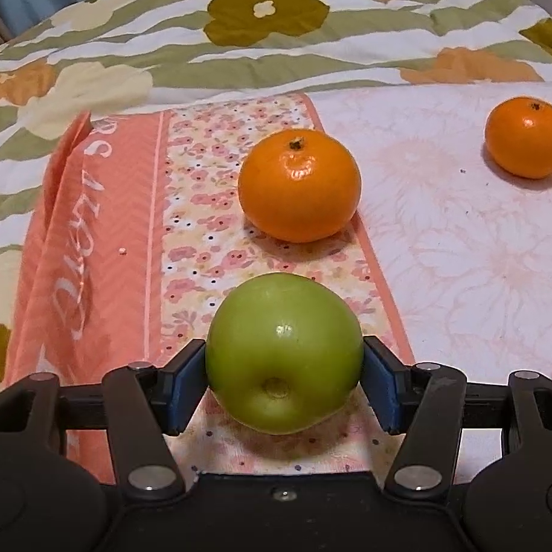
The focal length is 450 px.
> Not the length, the width: how wide is the green apple located at 284,345, in millimetres?
around 49 mm
> Which is closest to the camera between the green apple located at 284,345 and the orange located at 297,177?
the green apple
